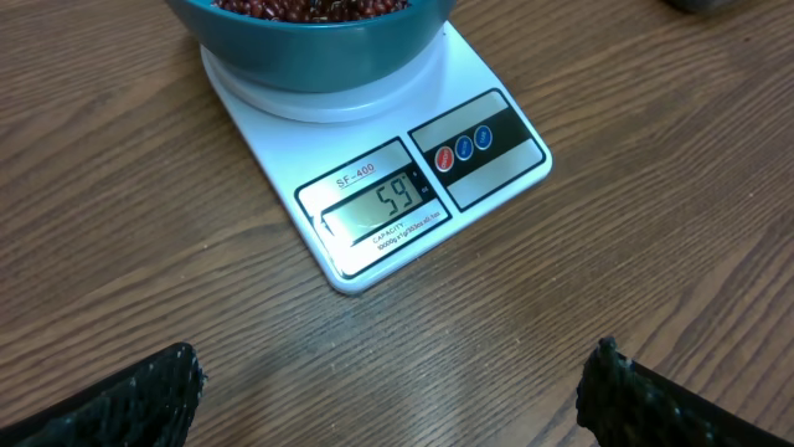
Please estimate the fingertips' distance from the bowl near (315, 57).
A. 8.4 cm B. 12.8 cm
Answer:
B
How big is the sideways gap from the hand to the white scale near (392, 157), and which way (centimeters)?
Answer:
left: 0.3 cm
